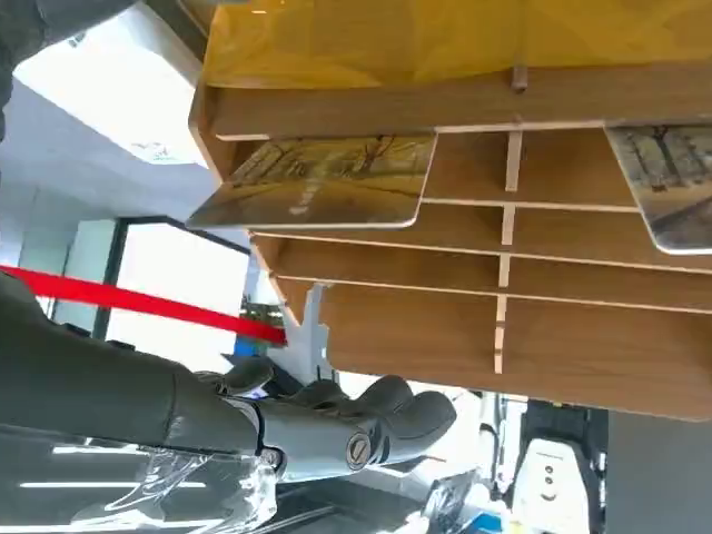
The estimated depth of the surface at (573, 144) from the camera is 160 mm.
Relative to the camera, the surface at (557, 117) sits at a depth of 135 mm.
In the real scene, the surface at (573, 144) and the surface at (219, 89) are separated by 123 mm, point to point.
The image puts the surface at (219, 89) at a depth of 172 mm.
